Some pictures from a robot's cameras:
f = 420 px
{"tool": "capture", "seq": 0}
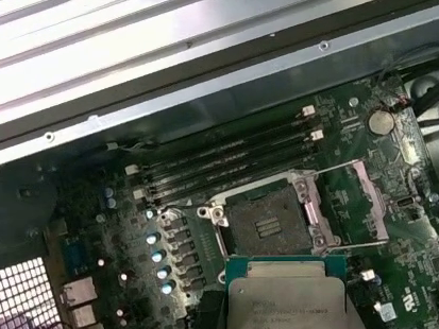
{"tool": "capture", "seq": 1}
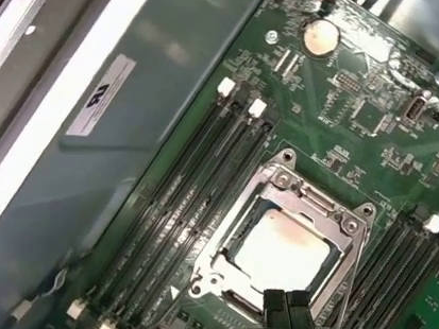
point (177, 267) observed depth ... 25 centimetres.
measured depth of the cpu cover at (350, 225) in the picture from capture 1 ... 23 centimetres.
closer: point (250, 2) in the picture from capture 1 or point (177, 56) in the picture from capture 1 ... Point (177, 56) in the picture from capture 1.
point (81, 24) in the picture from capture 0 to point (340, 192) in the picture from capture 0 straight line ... 27 centimetres.
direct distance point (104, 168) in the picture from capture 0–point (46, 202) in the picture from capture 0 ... 6 centimetres.
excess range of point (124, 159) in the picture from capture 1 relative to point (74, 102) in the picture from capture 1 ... 11 centimetres.
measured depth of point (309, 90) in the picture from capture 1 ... 24 centimetres.
